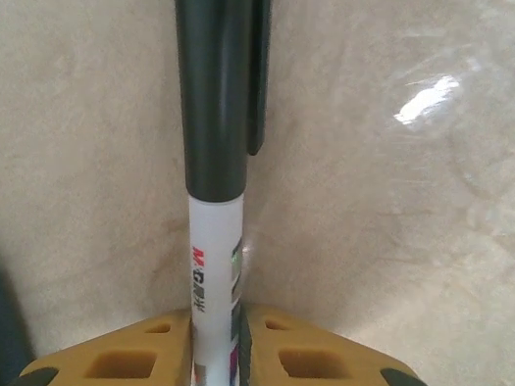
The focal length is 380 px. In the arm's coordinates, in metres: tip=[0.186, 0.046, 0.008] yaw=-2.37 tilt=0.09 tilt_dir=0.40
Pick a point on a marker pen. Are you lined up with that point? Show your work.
Marker pen: at (216, 129)
Spot straight below the gripper: (224, 332)
Error right in the image ≈ -0.001 m
Error up in the image ≈ 0.054 m
Image right, in the arm's axes = (cos(yaw), sin(yaw)) = (cos(-2.37), sin(-2.37)) = (-0.717, -0.697)
Image up, in the arm's axes = (-sin(yaw), cos(yaw)) = (0.697, -0.717)
Move = error right * image right + error up * image up = -0.001 * (-0.717, -0.697) + 0.054 * (0.697, -0.717) = (0.038, -0.038) m
New position = tip + move = (0.186, 0.046) + (0.038, -0.038) = (0.224, 0.008) m
Length of the move = sqrt(0.038^2 + (-0.038)^2) = 0.054 m
Lined up (within 0.02 m)? 0.054 >= 0.02, so no
